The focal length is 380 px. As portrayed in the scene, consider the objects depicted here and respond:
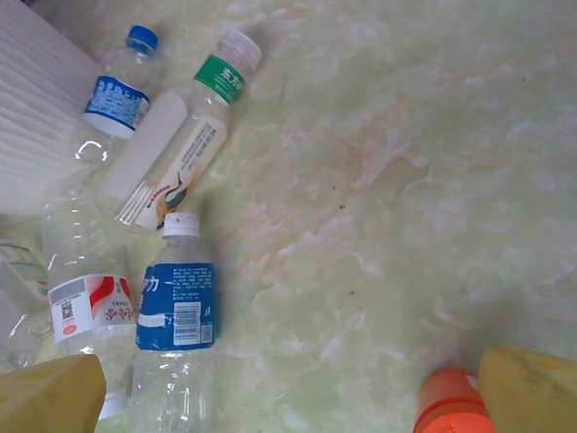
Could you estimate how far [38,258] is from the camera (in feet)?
1.439

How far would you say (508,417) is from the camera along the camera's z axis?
0.082 metres

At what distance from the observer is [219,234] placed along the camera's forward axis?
1.172ft

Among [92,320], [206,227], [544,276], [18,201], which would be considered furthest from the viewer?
[18,201]

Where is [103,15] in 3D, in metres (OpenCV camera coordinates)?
(-0.241, -0.262, 0.486)

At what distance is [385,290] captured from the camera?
11.58 inches

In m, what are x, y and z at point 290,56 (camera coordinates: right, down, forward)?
(0.002, -0.156, 0.369)

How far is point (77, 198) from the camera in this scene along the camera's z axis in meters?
0.394

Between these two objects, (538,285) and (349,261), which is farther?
(349,261)

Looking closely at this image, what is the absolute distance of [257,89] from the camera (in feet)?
1.230

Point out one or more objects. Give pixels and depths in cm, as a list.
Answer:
- blue-labelled bottle (175, 319): 28.8 cm

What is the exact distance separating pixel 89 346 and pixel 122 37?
0.366m

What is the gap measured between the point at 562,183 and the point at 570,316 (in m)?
0.091

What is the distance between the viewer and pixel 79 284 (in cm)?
32.9

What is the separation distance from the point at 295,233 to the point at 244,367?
0.405 ft

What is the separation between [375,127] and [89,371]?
0.945 feet

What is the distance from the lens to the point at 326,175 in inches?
13.01

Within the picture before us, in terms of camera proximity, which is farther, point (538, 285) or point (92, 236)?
point (92, 236)
